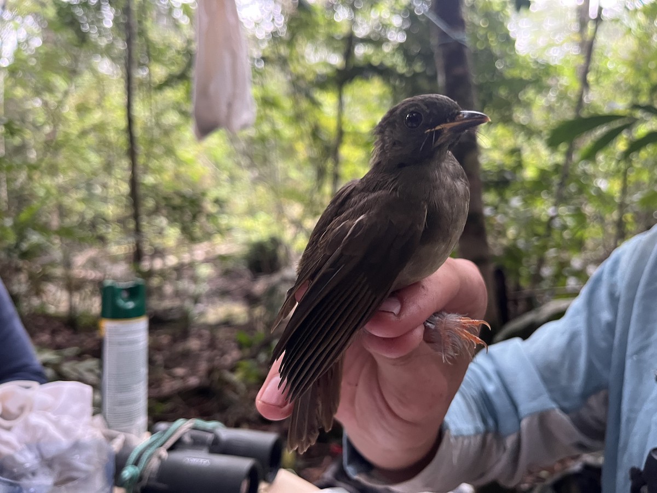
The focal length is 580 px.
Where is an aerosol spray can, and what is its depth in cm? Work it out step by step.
Pixel: (125, 355)
Opposite edges: (122, 283), (126, 431)
Apparent size = √((126 - 122)² + (431 - 283)²) = 148 px
Actual size ≈ 17.8 cm
Depth = focal length · actual size / apparent size = 580 · 17.8 / 148 = 69.8 cm
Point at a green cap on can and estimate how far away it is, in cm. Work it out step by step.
Pixel: (124, 299)
Opposite edges: (102, 303), (145, 294)
Apparent size = √((145 - 102)² + (303 - 294)²) = 44 px
Actual size ≈ 5.3 cm
Depth = focal length · actual size / apparent size = 580 · 5.3 / 44 = 69.9 cm
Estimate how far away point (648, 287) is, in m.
0.575
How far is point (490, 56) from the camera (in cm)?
58.5
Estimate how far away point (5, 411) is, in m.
0.551
